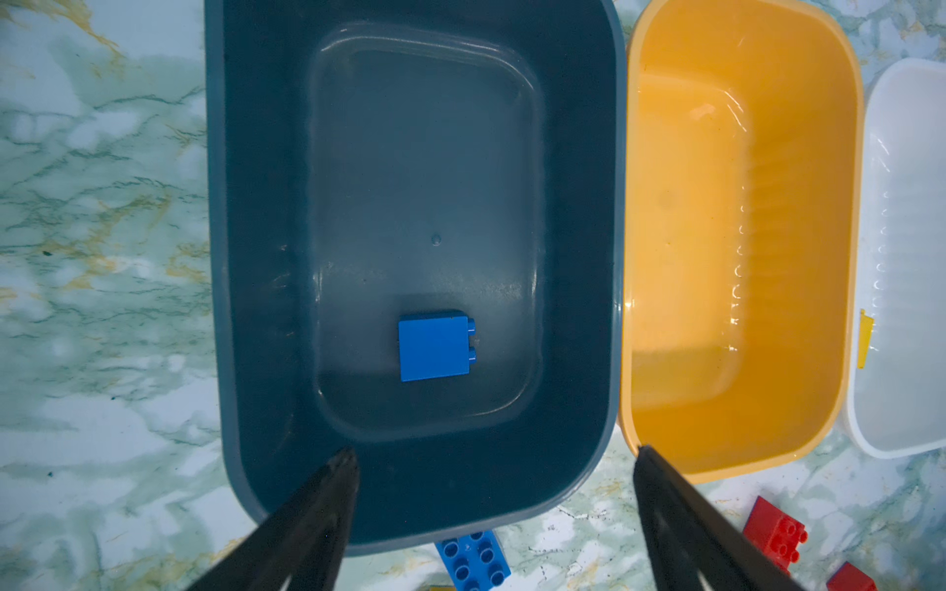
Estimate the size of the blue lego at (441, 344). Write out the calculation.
Physical size ≈ 3.9 cm
Opposite edges: (399, 349), (469, 342)
Size in pixels = √((469 − 399)² + (349 − 342)²) = 70 px
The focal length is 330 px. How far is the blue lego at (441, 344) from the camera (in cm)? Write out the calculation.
Depth = focal length × physical size ÷ size in pixels = 330 × 3.9 ÷ 70 = 18.4 cm
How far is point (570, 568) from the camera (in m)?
0.240
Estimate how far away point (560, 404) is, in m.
0.195
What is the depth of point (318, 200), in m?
0.181
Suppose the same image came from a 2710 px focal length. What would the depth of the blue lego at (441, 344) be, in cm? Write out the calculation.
Depth = focal length × physical size ÷ size in pixels = 2710 × 3.9 ÷ 70 = 151.0 cm
